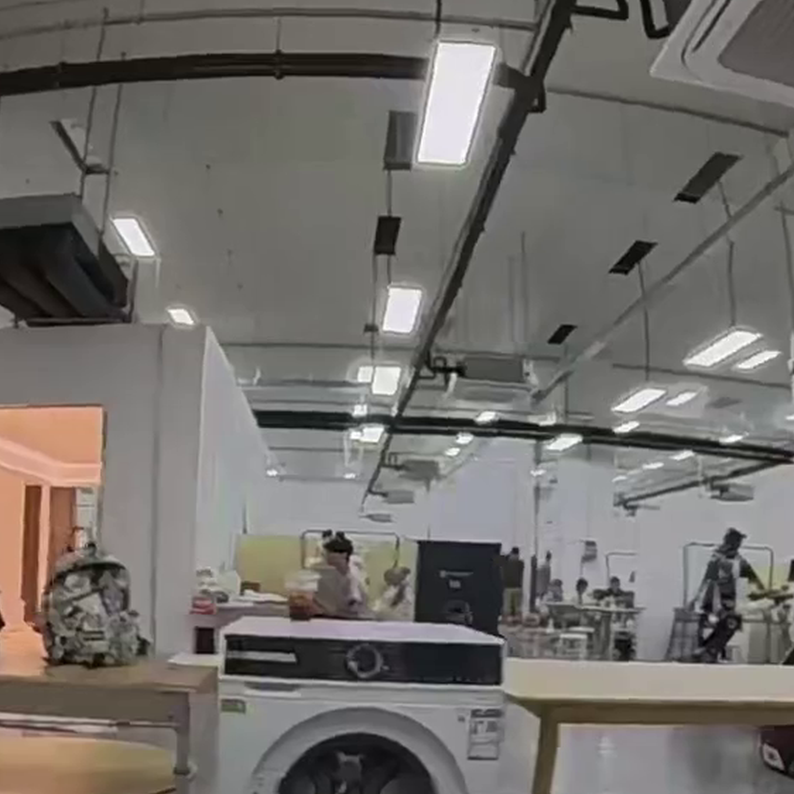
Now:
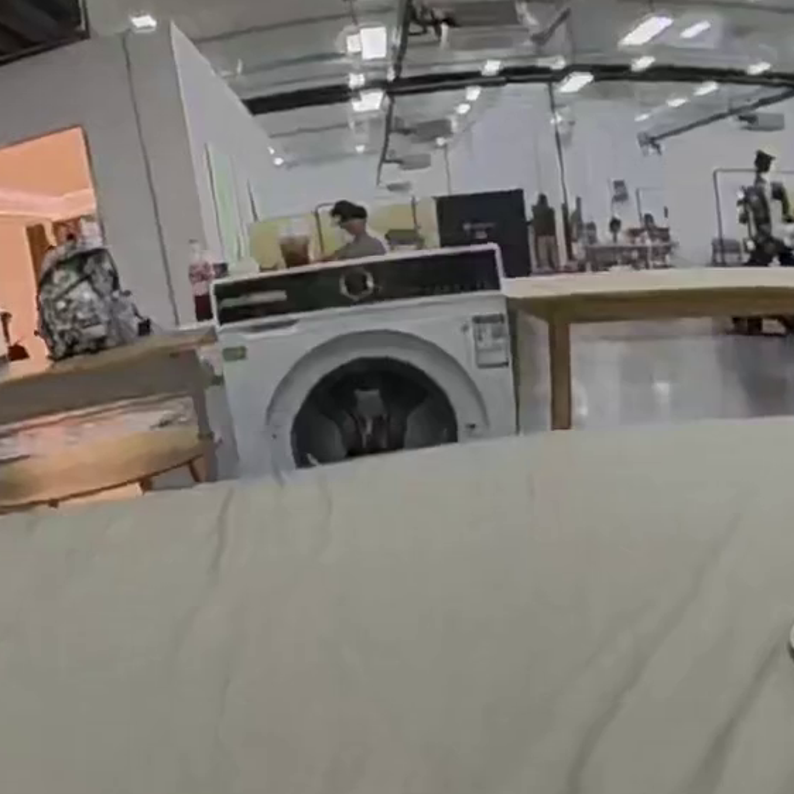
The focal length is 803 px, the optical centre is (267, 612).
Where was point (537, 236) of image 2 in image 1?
[506, 589]
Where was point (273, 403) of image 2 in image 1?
[263, 760]
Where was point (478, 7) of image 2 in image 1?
[487, 359]
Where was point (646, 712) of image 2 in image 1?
out of view
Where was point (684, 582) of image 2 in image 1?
out of view
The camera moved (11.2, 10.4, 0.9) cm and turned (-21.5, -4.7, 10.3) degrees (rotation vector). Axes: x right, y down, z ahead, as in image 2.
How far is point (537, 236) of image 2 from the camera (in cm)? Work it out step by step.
Same point in image 1: (506, 589)
Lens distortion: too large to triangulate
Depth by eye ≈ 732.3 cm
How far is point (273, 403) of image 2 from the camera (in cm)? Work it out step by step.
Same point in image 1: (263, 760)
Lens distortion: small
Without the rotation = (263, 760) rotated by (21.5, 4.7, -10.3) degrees = (329, 449)
Shift in x = 329 − 273 = 56 px
Pixels from centre = 329 − 267 = 62 px
Depth = (focal length × move right − pixels from centre × move ahead) ÷ shift = (803 × 11.2 − 62 × 0.9) ÷ 56 = (8993.6 − 55.8) ÷ 56 = 8937.8 ÷ 56 = 159.6 cm
